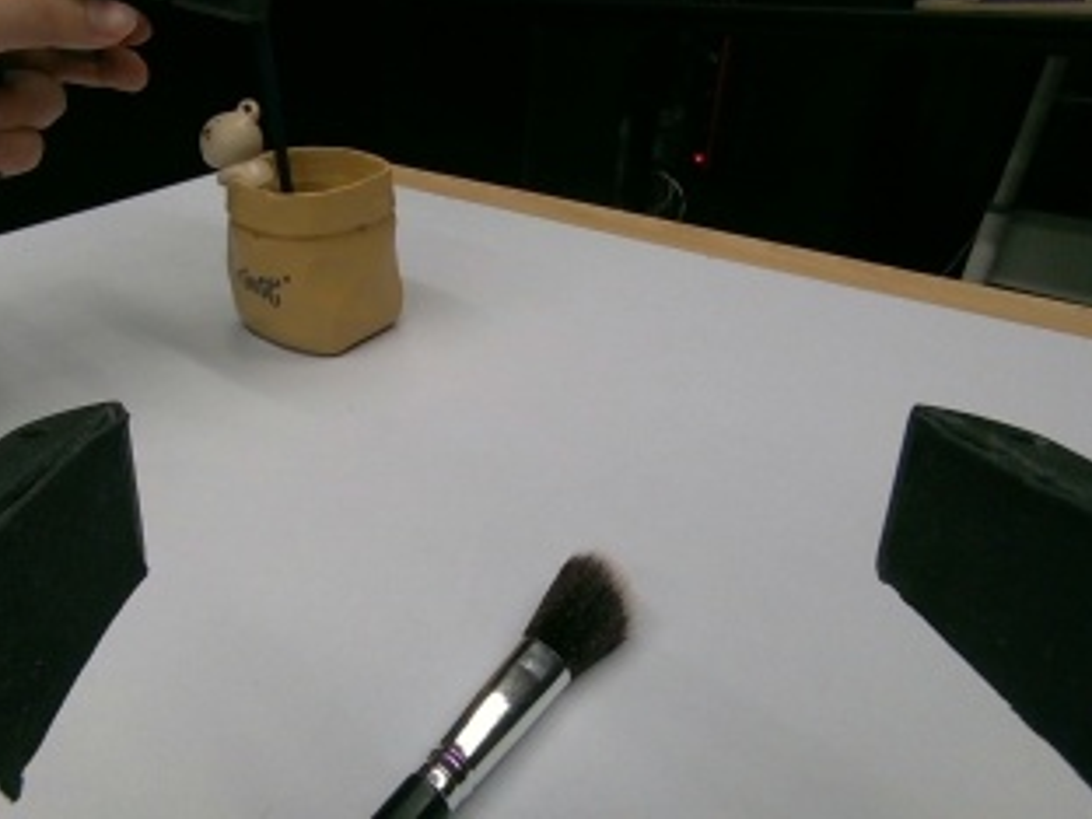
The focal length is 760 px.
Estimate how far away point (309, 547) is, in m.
0.241
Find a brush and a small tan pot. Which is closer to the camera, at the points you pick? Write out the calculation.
Brush: pixel (579, 628), depth ≈ 19.3 cm
Small tan pot: pixel (313, 264), depth ≈ 32.6 cm
Depths: 19.3 < 32.6
Closer to the camera: brush
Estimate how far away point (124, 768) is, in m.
0.180
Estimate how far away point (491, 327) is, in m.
0.368
